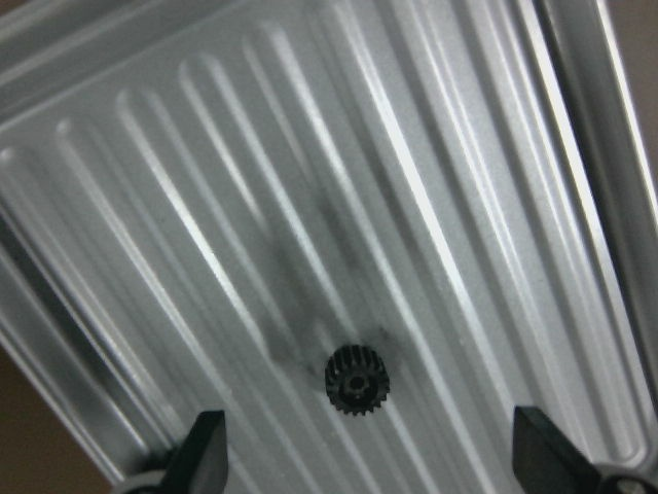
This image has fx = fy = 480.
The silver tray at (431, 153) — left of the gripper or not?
no
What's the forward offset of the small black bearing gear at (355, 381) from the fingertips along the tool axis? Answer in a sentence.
The small black bearing gear at (355, 381) lies ahead of the gripper tips, along the gripper axis, by 0.7 cm.
